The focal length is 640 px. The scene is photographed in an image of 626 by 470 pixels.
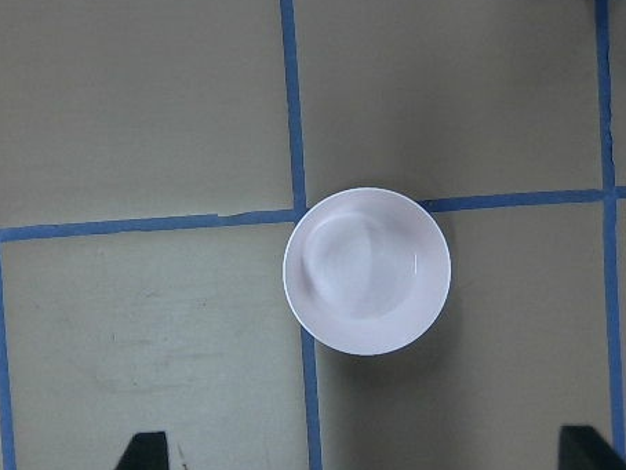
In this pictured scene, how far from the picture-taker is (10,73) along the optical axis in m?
0.486

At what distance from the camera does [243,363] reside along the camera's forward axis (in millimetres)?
504

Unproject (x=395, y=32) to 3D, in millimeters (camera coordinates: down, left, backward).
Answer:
(-156, -63, -486)

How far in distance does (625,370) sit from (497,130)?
21.4 centimetres

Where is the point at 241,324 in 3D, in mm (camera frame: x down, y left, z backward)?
(70, 55, -501)

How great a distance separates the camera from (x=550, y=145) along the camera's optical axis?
49.3 centimetres

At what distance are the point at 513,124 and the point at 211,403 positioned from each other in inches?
12.58

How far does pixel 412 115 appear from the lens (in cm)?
49.1

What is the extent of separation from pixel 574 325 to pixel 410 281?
0.135 metres

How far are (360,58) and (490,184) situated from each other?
139 millimetres

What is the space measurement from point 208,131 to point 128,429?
241mm

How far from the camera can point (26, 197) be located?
1.617 feet

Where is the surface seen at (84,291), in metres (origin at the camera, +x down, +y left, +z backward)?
(0.044, 0.178, -0.499)

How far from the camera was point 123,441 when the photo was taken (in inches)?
19.95

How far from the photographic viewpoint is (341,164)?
0.493 meters

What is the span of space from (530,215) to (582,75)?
4.54 inches

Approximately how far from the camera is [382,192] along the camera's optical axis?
453mm

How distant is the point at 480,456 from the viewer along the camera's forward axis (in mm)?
510
